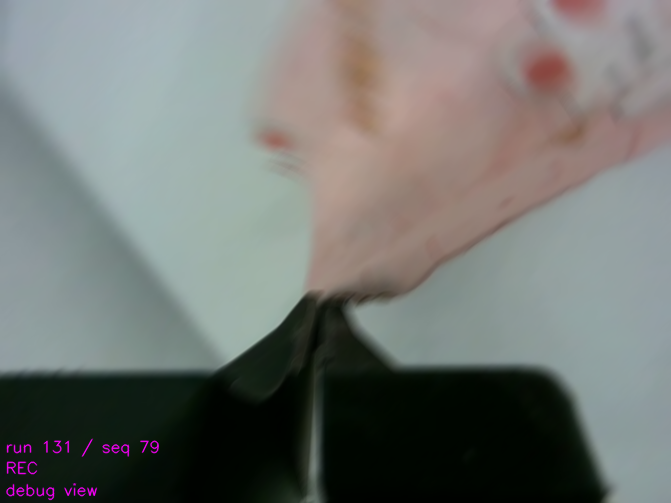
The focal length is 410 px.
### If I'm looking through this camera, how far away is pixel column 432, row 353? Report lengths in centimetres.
It's roughly 28.6 cm from the lens.

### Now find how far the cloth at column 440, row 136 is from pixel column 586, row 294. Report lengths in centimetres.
11.3 cm or so.

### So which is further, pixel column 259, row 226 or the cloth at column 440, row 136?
Pixel column 259, row 226 is the farther one.

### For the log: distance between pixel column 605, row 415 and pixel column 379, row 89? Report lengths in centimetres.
Just about 23.0 cm.

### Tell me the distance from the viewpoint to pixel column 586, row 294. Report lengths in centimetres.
The camera is 21.3 cm from pixel column 586, row 294.

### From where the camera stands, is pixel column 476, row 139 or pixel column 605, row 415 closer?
Pixel column 476, row 139, it seems.

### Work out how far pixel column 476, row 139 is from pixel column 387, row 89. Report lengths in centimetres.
Roughly 5.3 cm in a straight line.

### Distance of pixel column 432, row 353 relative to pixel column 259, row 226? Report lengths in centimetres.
Around 16.1 cm, point to point.

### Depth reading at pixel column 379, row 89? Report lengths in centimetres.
Approximately 21.3 cm.

